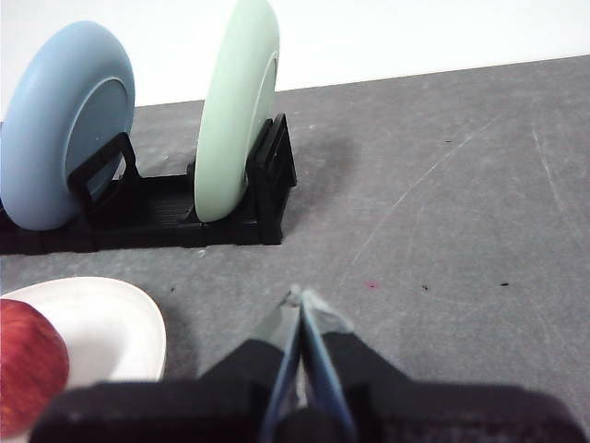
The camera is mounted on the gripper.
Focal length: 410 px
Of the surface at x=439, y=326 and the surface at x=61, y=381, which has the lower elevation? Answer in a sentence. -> The surface at x=439, y=326 is lower.
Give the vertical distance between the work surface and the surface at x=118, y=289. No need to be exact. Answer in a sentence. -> It's 0.02 meters up.
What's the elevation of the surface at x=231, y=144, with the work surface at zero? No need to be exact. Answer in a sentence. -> It's 0.11 meters up.
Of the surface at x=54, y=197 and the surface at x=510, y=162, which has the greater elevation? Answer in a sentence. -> It's the surface at x=54, y=197.
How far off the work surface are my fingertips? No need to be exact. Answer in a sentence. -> The drop is 0.12 meters.
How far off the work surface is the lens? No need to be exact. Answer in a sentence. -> The camera is at 0.22 meters.
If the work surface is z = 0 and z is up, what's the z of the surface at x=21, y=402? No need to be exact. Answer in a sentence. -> Its height is 0.04 meters.
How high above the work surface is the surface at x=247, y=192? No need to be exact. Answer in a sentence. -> It's 0.05 meters up.
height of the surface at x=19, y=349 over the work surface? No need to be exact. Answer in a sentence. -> Its height is 0.06 meters.
